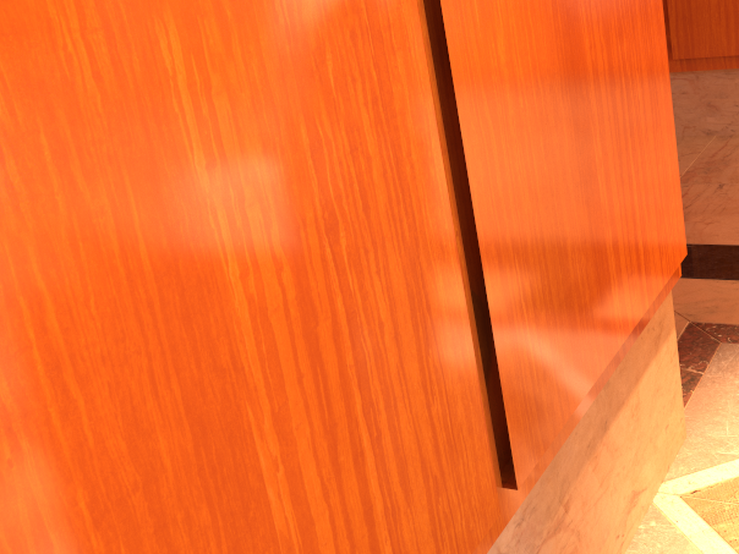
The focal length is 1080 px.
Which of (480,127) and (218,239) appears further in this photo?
(480,127)

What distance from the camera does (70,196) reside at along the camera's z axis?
700 mm

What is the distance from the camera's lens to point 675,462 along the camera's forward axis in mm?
1974

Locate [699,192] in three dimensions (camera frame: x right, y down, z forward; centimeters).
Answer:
(100, -26, 329)

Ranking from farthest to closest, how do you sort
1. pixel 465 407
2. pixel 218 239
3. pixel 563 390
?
pixel 563 390 → pixel 465 407 → pixel 218 239

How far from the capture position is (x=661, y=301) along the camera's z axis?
184 cm

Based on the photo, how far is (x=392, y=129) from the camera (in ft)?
3.40

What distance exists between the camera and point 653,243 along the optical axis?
5.68 feet

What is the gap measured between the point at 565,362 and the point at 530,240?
7.9 inches

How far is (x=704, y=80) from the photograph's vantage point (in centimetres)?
376

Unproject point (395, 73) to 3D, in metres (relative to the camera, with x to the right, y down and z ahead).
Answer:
(0.03, -0.20, 1.04)

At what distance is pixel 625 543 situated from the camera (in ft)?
5.80

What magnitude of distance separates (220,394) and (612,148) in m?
0.90

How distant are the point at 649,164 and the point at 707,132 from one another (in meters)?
2.29

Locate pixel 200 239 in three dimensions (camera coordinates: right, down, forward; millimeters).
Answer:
(-126, -28, 808)

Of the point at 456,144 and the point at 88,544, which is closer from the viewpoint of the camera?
the point at 88,544

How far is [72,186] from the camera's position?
701 mm

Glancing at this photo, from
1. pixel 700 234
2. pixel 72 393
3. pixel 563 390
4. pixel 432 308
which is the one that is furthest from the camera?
pixel 700 234

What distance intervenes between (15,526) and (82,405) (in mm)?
85

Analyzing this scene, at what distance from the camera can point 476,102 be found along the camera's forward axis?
118 centimetres

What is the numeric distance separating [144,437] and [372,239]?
1.07 feet

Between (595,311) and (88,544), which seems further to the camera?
(595,311)

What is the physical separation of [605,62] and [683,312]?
116 cm
